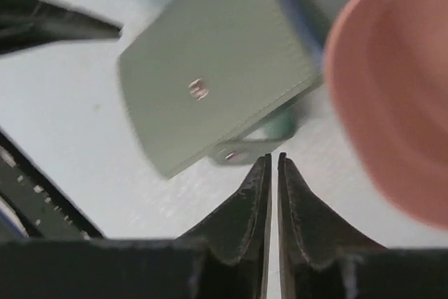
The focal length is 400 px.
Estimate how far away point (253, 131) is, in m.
0.18
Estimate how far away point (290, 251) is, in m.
0.07
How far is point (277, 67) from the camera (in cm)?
15.7
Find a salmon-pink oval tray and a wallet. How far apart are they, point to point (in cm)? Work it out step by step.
Salmon-pink oval tray: at (428, 100), depth ≈ 17.8 cm
Wallet: at (221, 63), depth ≈ 17.2 cm
Offset in the image plane ≈ 9.3 cm
Depth offset = 17.8 − 17.2 = 0.6 cm
Distance = √(offset in the image plane² + depth offset²) = √(9.3² + 0.6²) = 9.3 cm
